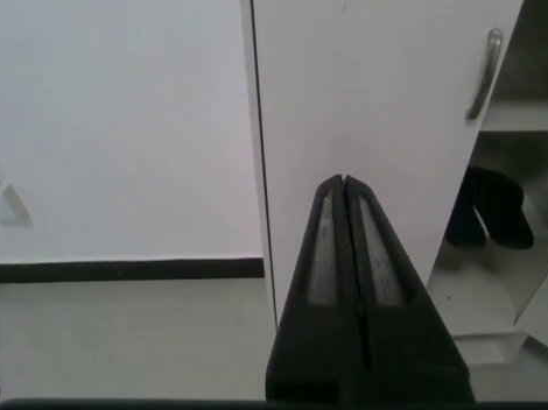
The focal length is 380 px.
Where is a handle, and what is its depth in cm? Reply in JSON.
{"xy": [496, 33], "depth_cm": 35.4}
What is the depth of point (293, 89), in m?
0.38
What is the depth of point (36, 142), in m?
0.73
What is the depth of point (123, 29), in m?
0.62
